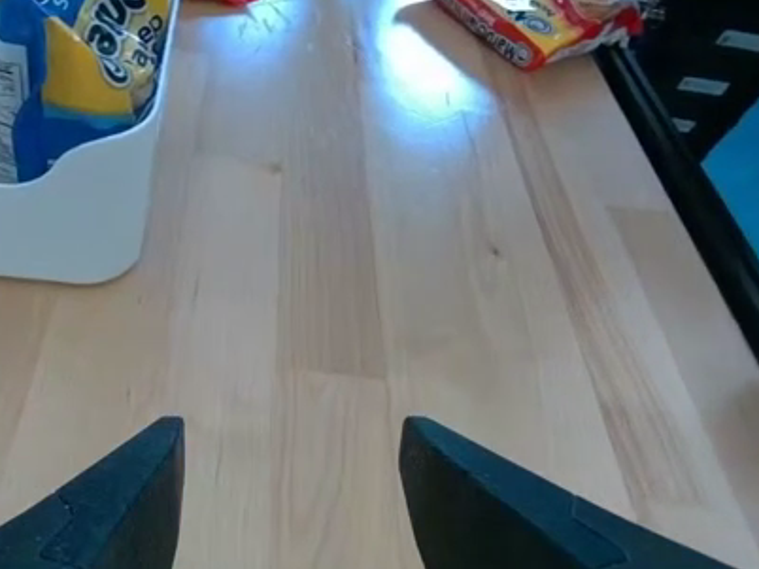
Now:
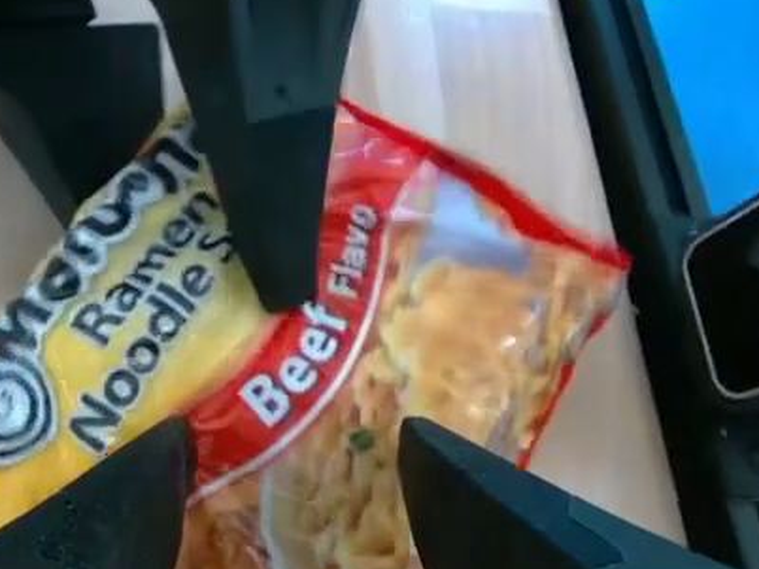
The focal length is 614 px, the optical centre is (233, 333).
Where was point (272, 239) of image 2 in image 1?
moved
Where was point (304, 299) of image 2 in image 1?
moved
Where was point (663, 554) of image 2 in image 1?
on the gripper
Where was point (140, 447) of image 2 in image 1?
on the gripper
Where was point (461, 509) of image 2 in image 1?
on the gripper
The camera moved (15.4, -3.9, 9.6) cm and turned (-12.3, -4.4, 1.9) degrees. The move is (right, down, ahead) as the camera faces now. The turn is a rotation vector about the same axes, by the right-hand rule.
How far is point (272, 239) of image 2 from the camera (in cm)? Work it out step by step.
In image 1: it moved, so can't triangulate
Depth ≈ 10.6 cm
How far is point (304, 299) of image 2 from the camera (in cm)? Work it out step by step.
In image 1: it moved, so can't triangulate
Depth ≈ 11.0 cm
